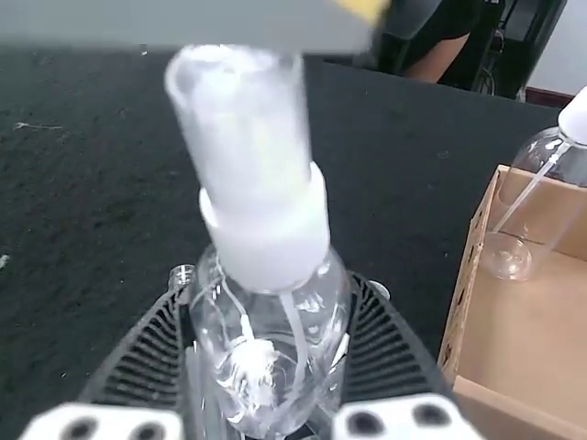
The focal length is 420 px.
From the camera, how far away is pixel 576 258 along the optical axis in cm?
25.0

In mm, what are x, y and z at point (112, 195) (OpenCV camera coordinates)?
(-123, -13, 293)

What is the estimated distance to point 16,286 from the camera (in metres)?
0.250

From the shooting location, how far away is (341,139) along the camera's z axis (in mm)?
320

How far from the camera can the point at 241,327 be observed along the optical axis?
10.8 cm

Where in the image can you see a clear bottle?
(264, 386)

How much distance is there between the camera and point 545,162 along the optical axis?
0.654 feet

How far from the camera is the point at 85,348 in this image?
0.742 ft

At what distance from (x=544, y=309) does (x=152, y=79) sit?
346mm

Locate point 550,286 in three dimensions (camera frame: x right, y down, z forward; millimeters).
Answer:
(151, 42, 241)

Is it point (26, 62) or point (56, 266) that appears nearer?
point (56, 266)

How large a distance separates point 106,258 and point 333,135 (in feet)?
0.604

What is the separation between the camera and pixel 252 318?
0.347 ft

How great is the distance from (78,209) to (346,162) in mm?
190

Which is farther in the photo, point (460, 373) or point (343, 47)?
point (460, 373)

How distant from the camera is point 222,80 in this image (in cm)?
6.7

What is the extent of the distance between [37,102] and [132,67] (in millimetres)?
87

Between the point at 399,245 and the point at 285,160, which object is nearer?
the point at 285,160
